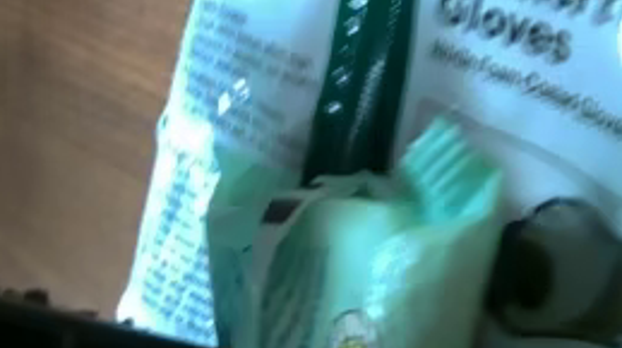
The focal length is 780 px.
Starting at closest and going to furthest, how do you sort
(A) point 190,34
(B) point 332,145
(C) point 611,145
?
(C) point 611,145, (B) point 332,145, (A) point 190,34

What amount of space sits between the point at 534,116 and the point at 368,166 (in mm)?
36

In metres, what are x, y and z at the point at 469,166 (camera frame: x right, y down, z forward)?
(0.023, -0.001, 0.109)

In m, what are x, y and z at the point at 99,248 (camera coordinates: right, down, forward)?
(-0.063, 0.024, 0.251)

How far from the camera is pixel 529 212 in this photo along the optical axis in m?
0.102

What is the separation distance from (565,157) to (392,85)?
0.125ft

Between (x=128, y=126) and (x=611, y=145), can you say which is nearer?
(x=611, y=145)

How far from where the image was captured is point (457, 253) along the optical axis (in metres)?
0.097

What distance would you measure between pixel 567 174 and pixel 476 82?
0.023 meters

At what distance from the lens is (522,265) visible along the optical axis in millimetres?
101

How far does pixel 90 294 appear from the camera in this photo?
25.5 cm

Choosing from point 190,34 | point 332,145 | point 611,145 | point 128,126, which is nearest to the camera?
point 611,145

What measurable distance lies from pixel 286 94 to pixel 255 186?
0.061 ft

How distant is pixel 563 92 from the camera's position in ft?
0.336

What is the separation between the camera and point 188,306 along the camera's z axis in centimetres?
17.3

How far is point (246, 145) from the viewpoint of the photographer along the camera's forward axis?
0.159 metres

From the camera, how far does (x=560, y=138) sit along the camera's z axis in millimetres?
102

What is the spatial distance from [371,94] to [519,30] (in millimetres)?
33

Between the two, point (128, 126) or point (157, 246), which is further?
point (128, 126)

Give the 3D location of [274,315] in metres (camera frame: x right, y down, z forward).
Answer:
(-0.005, 0.021, 0.115)

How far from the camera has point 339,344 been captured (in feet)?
0.342

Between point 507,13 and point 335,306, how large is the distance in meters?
0.048
